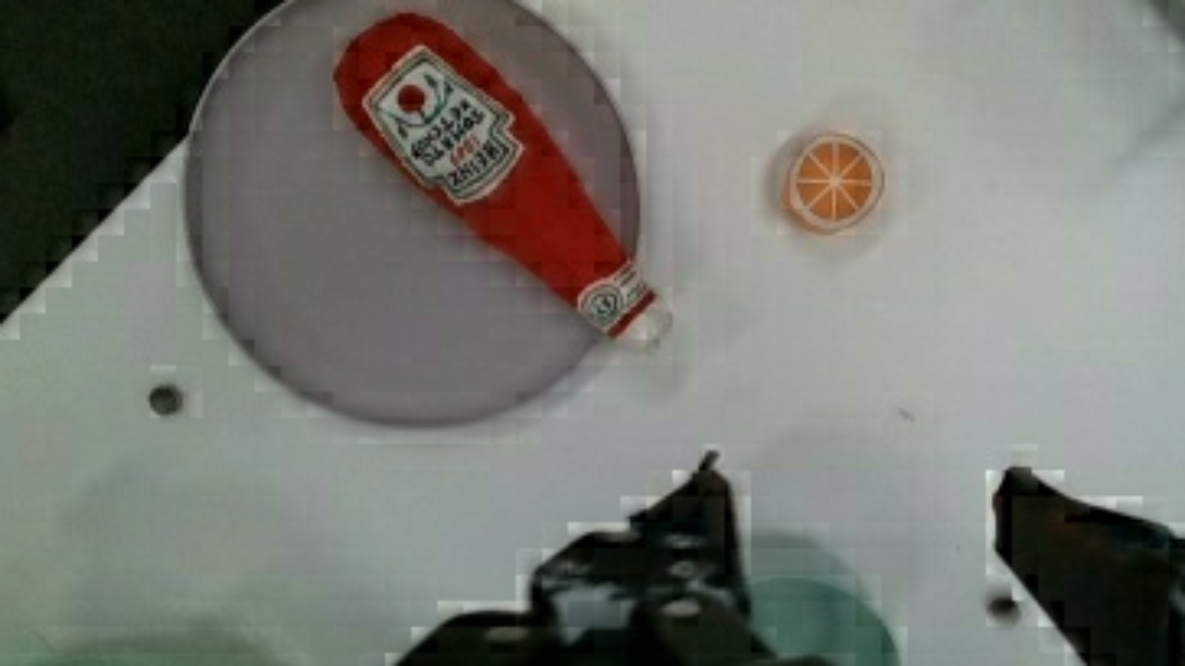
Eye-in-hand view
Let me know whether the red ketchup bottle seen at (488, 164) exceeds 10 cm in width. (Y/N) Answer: N
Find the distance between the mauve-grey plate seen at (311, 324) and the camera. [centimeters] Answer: 54.6 cm
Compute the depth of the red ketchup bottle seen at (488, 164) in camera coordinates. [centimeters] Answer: 52.1 cm
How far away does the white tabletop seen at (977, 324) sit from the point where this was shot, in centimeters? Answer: 57.5 cm
